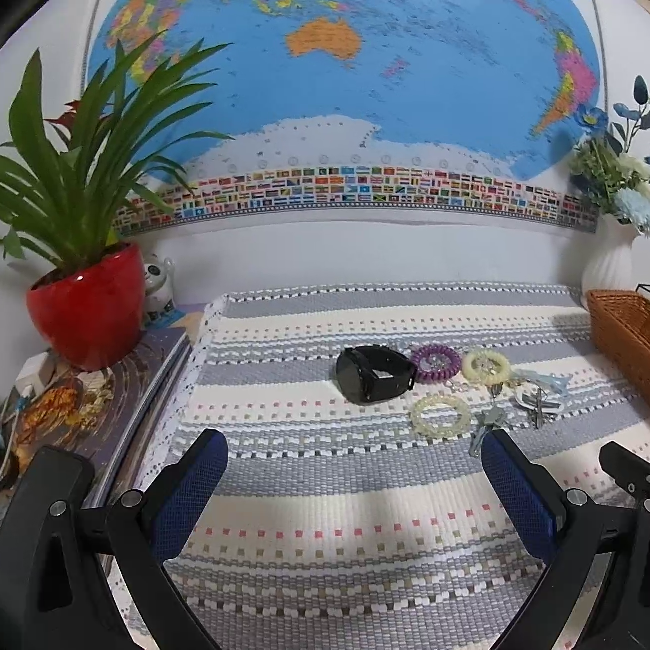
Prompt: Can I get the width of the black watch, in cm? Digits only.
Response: 7.3

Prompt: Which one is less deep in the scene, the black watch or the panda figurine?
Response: black watch

